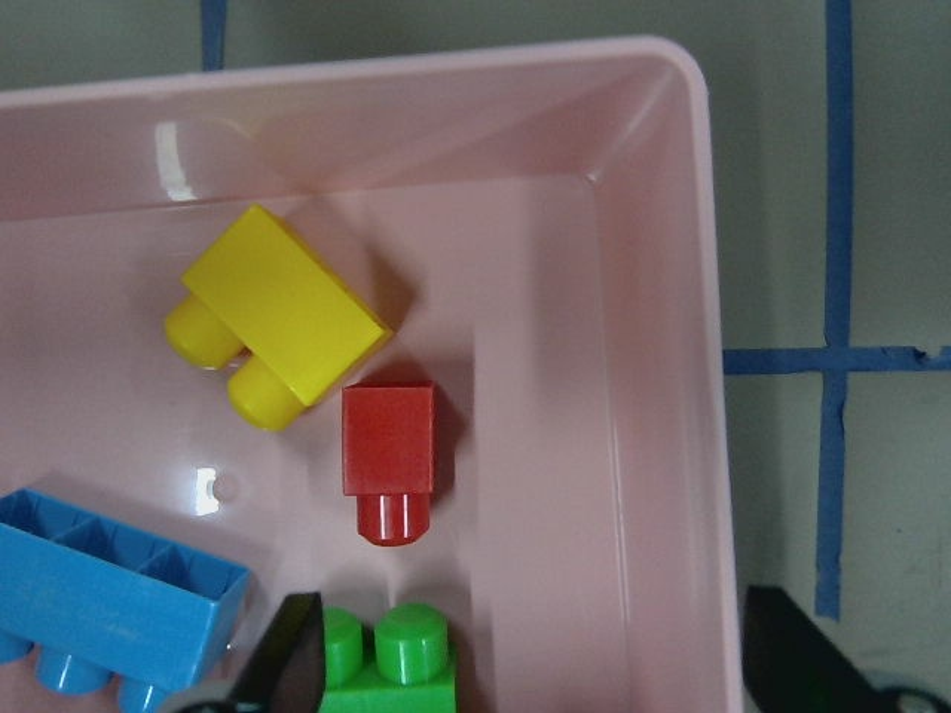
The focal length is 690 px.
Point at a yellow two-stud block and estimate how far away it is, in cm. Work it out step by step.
Location: (265, 296)
Edges: (200, 256), (330, 387)
Size in the image = sqrt((330 - 200)**2 + (387 - 256)**2) = 185 px
True size ~ 6.4 cm
Depth = focal length * true size / size in the image = 690 * 6.4 / 185 = 23.9 cm
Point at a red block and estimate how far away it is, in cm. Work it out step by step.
Location: (388, 416)
Edges: (389, 385), (389, 545)
Size in the image = 545 - 385 = 160 px
True size ~ 5.8 cm
Depth = focal length * true size / size in the image = 690 * 5.8 / 160 = 25.0 cm
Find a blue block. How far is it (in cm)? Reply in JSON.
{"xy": [113, 597], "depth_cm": 23.9}
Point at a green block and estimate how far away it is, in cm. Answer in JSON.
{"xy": [397, 672], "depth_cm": 24.5}
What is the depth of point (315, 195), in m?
0.265
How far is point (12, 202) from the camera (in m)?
0.241
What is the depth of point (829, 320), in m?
0.269
